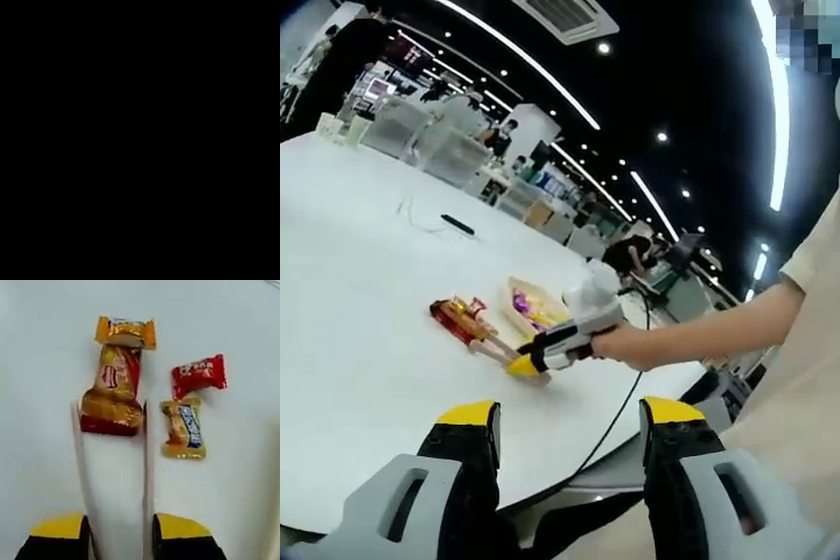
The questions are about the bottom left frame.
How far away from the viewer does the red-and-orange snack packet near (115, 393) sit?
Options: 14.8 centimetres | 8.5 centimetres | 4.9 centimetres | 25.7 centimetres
14.8 centimetres
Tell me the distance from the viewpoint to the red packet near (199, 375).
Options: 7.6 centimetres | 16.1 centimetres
16.1 centimetres
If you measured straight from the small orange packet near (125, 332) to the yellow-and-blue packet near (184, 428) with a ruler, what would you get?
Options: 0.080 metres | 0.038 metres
0.080 metres
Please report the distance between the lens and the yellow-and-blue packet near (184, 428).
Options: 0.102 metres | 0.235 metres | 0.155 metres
0.155 metres
